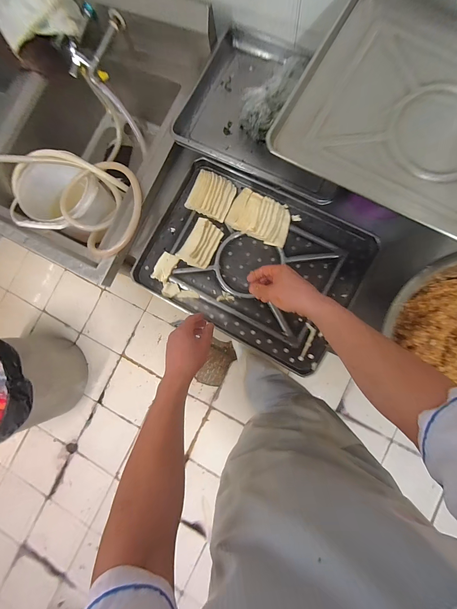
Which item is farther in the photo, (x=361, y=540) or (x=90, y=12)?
(x=90, y=12)

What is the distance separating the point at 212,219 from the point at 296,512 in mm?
664

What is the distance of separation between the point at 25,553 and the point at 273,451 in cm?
181.5

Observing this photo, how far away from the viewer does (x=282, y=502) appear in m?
0.336

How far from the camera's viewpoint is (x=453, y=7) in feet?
1.557

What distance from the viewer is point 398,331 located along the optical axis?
585 millimetres

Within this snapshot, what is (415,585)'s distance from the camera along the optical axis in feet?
0.631

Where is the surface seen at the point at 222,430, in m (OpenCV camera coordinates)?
(-0.030, 0.671, 1.364)

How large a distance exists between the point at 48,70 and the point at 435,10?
1.063 metres

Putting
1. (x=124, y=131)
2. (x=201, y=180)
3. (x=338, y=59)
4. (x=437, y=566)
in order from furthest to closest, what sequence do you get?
1. (x=124, y=131)
2. (x=201, y=180)
3. (x=338, y=59)
4. (x=437, y=566)

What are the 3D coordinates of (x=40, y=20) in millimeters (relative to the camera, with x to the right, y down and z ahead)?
(-523, -790, 713)

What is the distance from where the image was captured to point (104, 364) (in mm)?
1481

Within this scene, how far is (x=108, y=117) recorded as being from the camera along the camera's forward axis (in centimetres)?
104.5

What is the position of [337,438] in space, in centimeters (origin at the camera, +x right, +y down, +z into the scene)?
(22.6, 27.9, 53.2)

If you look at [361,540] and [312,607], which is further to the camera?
[361,540]

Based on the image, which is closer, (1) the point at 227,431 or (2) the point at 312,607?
(2) the point at 312,607

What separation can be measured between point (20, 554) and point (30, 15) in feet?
7.590

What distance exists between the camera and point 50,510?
1412mm

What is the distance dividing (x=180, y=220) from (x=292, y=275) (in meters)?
0.430

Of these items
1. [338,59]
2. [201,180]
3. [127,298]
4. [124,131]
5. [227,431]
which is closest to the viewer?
[338,59]

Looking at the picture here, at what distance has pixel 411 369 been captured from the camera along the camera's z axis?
35.4 centimetres

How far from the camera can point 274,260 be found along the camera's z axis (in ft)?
2.357

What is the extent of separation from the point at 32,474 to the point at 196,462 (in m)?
0.946
